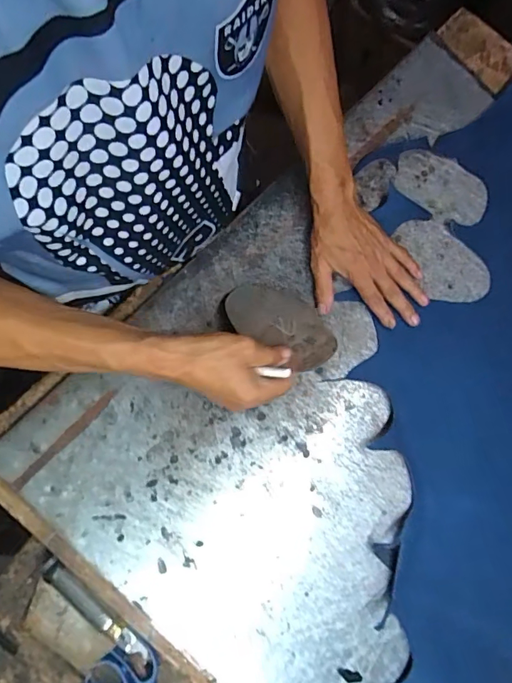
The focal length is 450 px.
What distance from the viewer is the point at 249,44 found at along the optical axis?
340 millimetres

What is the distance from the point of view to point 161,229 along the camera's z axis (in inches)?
15.72

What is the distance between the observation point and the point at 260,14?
32.4 centimetres

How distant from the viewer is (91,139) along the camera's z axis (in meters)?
0.290

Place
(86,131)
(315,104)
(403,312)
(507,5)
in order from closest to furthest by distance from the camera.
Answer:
(86,131)
(315,104)
(403,312)
(507,5)

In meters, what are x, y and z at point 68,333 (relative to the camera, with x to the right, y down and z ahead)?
(-0.157, -0.006, 0.385)

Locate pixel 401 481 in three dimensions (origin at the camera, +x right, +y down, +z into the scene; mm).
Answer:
(167, 161, 518)

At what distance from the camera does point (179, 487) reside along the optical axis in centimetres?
49.8

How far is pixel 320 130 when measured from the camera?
47.4cm

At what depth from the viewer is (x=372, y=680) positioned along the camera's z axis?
0.485 meters

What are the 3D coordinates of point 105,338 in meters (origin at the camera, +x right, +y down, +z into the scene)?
(-0.129, -0.003, 0.393)

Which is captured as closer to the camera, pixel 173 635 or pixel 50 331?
pixel 50 331

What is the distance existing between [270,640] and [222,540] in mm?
116

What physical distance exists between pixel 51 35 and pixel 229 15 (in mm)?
131

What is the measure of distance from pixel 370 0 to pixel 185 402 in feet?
4.312

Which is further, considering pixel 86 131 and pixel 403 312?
pixel 403 312

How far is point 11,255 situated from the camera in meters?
0.383

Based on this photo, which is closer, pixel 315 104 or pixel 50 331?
pixel 50 331

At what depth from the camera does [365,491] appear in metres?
0.516

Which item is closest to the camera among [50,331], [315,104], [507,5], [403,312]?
[50,331]

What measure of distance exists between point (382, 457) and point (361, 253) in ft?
0.778

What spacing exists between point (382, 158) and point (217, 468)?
1.408 feet

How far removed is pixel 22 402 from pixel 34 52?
0.373 m
